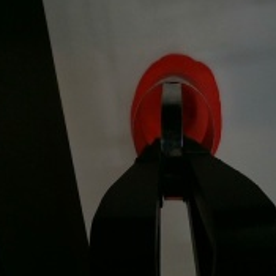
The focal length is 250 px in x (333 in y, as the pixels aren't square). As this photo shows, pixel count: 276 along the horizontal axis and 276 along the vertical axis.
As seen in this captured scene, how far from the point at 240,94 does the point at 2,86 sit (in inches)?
9.33

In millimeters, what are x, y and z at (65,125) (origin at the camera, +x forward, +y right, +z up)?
(259, -74, 10)

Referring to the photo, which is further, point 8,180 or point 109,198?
point 8,180

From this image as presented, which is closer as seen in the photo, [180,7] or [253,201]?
[253,201]

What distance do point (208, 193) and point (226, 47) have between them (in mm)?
167

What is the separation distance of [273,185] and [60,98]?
227mm

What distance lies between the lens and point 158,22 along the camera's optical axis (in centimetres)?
22.2

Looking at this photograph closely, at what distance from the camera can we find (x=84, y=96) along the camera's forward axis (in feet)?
0.81

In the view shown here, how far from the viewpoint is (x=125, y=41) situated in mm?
230

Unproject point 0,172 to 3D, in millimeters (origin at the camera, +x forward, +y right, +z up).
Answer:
(282, -150, -28)

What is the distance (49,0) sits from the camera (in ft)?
0.76

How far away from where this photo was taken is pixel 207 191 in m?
0.08

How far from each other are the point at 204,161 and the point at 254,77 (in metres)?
0.15

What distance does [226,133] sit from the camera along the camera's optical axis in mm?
239

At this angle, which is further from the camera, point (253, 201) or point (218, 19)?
point (218, 19)

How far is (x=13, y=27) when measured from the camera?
24.1 centimetres

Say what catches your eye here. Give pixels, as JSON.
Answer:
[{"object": "dough", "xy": [201, 92]}]

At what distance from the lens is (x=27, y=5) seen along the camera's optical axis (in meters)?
0.23
